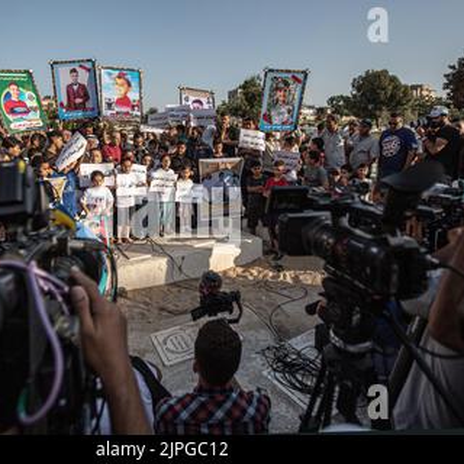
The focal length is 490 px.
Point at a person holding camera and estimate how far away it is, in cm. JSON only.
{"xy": [215, 392], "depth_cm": 217.0}
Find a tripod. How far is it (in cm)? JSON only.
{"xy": [347, 383], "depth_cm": 211.0}
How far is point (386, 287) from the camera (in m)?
1.675
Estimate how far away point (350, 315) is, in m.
2.017
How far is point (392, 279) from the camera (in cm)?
166.9
